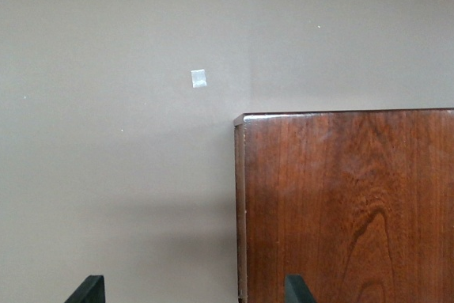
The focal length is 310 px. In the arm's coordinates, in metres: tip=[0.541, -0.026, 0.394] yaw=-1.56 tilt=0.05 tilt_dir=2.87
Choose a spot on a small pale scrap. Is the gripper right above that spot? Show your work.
Small pale scrap: pixel (198, 77)
Going straight down, the gripper lands at: (211, 171)
Gap right in the picture ≈ -0.019 m
Gap up in the picture ≈ 0.167 m
Picture right, in the arm's axes = (cos(yaw), sin(yaw)) = (cos(-1.56), sin(-1.56)) = (0.011, -1.000)
Picture up, in the arm's axes = (-sin(yaw), cos(yaw)) = (1.000, 0.011)
Move = gap right · picture right + gap up · picture up = -0.019 · (0.011, -1.000) + 0.167 · (1.000, 0.011) = (0.167, 0.021) m
New position = tip + move = (0.541, -0.026) + (0.167, 0.021) = (0.708, -0.005) m
Distance to move = √(0.167² + 0.021²) = 0.168 m
Lined up (within 0.02 m)? 0.168 ≥ 0.02, so no
